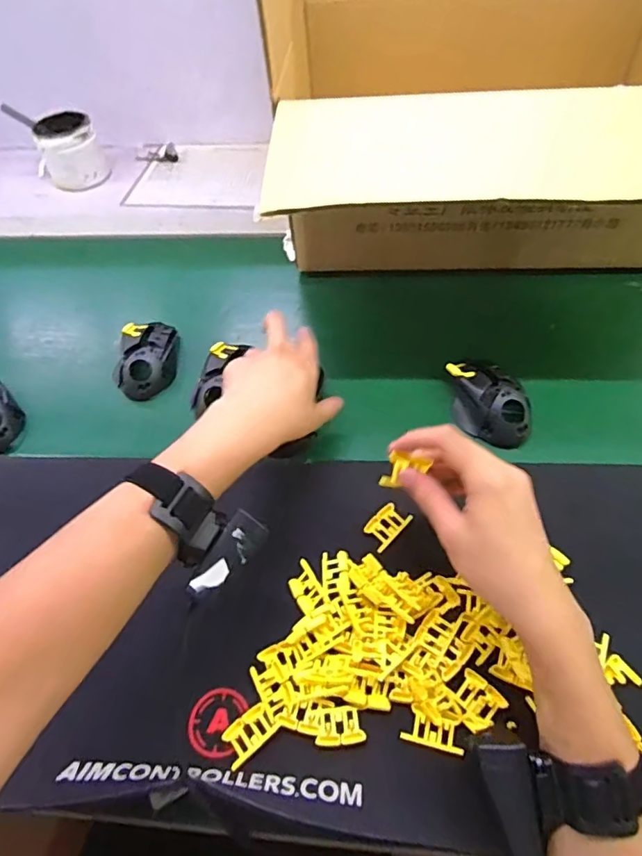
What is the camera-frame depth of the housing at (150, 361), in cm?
63.4
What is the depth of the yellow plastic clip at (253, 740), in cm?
39.0
